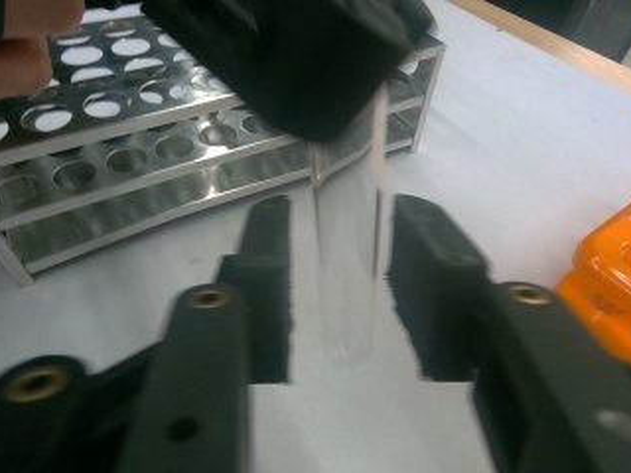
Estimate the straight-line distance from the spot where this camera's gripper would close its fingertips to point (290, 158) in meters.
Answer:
0.143

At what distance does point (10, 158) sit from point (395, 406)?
178 millimetres

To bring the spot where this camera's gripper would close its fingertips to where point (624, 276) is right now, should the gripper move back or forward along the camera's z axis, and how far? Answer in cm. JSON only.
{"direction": "forward", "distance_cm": 5.5}

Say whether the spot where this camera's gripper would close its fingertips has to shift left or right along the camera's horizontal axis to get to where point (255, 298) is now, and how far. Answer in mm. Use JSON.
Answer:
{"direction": "left", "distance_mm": 18}

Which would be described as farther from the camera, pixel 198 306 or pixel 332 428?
pixel 332 428

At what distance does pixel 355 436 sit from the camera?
166 millimetres

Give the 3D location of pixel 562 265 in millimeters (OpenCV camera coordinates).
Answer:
(134, 15, 233)

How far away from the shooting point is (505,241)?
24.2cm

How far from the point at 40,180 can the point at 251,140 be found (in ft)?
0.321

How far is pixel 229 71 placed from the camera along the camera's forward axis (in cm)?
7.2

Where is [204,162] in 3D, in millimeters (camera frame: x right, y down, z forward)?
(-55, -36, 209)

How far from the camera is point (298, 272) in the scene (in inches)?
8.57

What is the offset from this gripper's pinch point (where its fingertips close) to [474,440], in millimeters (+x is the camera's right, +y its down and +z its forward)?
(55, 74, 56)

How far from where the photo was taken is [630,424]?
0.156ft

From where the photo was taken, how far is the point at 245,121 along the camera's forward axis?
0.231 meters

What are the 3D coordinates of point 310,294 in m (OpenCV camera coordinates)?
(-0.002, 0.028, 0.209)

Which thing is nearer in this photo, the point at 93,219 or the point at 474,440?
the point at 474,440

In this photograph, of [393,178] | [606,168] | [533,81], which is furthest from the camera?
[533,81]

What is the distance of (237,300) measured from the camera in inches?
2.84

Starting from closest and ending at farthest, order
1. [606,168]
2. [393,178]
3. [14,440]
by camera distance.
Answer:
[14,440]
[393,178]
[606,168]

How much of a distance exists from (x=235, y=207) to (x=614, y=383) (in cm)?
21.2

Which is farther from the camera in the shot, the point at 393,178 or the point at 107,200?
the point at 393,178

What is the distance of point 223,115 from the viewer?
0.756 ft

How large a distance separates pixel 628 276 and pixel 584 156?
0.167 metres

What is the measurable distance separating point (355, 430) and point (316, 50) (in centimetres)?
14.7

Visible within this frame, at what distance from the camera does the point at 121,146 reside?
0.208 metres

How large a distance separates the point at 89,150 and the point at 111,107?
3.7cm
